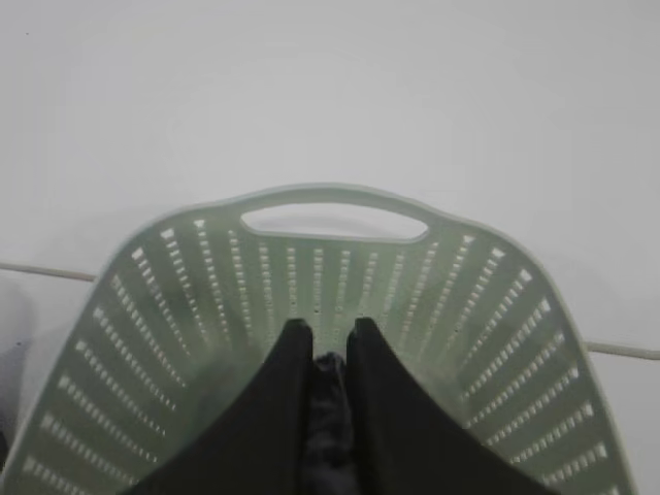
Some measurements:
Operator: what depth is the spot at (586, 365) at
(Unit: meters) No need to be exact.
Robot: Approximately 0.15m.
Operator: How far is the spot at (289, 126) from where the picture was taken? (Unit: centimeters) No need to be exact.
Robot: Approximately 34cm.
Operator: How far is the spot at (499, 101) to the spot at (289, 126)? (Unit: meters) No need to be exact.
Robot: Approximately 0.15m.
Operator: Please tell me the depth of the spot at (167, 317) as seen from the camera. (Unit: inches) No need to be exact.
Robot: Approximately 8in.
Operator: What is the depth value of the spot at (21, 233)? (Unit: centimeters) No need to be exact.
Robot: Approximately 28cm.
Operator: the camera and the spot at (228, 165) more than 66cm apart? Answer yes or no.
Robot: No.
